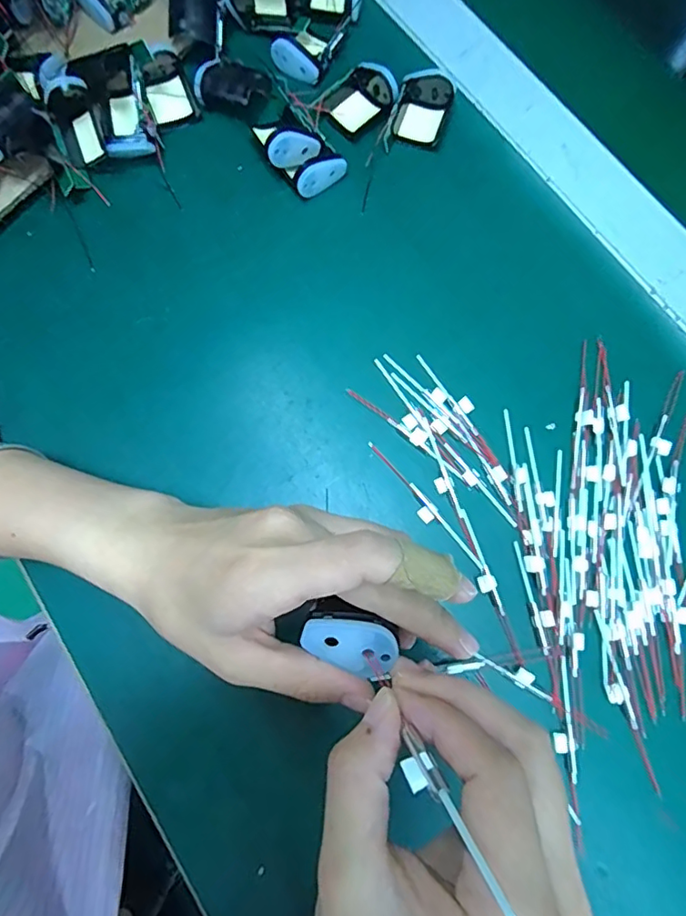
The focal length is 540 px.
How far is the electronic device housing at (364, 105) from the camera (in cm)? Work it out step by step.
Edge pixels: (334, 125), (391, 73)
Actual size ~ 5.2 cm
Apparent size = sqrt((391 - 334)**2 + (125 - 73)**2) = 77 px
Distance from the camera = focal length * actual size / apparent size = 540 * 5.2 / 77 = 36.5 cm
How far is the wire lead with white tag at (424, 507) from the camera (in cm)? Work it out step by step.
Edge pixels: (385, 456), (478, 571)
Actual size ~ 8.3 cm
Apparent size = sqrt((478 - 385)**2 + (571 - 456)**2) = 148 px
Distance from the camera = focal length * actual size / apparent size = 540 * 8.3 / 148 = 30.3 cm
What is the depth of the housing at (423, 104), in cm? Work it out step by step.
Edge pixels: (433, 69), (415, 145)
Actual size ~ 5.1 cm
Apparent size = sqrt((433 - 415)**2 + (145 - 69)**2) = 78 px
Distance from the camera = focal length * actual size / apparent size = 540 * 5.1 / 78 = 35.3 cm
